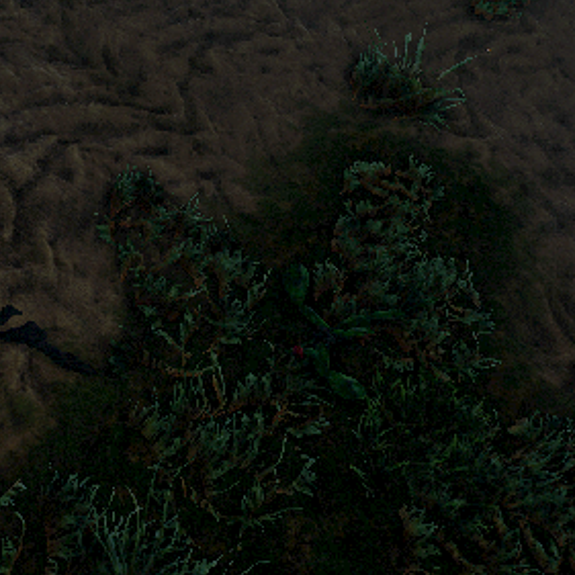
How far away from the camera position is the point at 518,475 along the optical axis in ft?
9.04

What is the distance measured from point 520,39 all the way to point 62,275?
13.5ft

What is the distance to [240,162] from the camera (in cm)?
341

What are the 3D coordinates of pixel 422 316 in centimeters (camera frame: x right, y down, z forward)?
(59, 10, 314)

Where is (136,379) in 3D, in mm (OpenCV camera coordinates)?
(-530, 301, 2278)

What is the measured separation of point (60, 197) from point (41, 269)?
46 cm

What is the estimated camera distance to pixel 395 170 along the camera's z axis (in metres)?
3.80

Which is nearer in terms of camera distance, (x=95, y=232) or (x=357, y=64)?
(x=95, y=232)

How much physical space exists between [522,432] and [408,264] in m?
0.91

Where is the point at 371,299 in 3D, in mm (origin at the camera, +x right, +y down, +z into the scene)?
(357, 30, 3051)

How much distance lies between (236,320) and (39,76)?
1.72 meters

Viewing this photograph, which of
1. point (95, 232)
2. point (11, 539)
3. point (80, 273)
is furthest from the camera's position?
point (95, 232)

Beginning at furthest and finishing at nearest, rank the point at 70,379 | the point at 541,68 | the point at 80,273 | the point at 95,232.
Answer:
the point at 541,68, the point at 95,232, the point at 80,273, the point at 70,379

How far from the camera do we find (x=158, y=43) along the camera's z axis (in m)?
3.79

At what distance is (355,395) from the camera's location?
8.14ft

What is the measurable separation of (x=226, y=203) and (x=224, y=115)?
0.73 meters

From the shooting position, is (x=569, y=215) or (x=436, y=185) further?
(x=569, y=215)

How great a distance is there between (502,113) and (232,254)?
101 inches

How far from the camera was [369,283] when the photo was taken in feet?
10.4

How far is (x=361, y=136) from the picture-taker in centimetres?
390

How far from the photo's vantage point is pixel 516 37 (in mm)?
4986

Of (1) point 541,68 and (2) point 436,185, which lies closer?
(2) point 436,185

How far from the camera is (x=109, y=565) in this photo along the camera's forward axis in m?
1.81
